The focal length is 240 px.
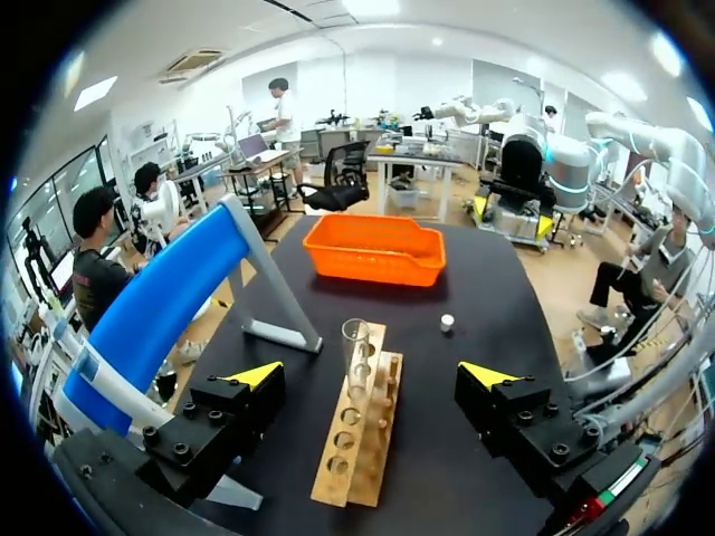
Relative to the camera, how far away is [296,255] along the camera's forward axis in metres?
0.598

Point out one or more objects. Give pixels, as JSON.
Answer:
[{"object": "test tube", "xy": [354, 354]}]

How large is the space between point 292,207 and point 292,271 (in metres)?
2.398

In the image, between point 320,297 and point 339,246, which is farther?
point 339,246

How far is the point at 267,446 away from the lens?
0.845 feet

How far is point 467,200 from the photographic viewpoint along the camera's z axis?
102.81 inches

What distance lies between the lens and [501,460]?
0.227 meters

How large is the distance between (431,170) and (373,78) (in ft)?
9.071

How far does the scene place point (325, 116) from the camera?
415.2cm

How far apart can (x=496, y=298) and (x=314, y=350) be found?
39.3cm

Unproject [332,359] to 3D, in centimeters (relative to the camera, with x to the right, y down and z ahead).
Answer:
(-6.0, 13.3, 37.9)

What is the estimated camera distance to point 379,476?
0.226 meters

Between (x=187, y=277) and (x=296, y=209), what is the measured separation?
104.05 inches

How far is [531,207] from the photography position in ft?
6.435

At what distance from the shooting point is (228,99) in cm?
373.8

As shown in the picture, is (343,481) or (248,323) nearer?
(343,481)

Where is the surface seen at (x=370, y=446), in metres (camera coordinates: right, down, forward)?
(0.002, 0.221, 0.258)

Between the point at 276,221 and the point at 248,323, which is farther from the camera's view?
the point at 276,221
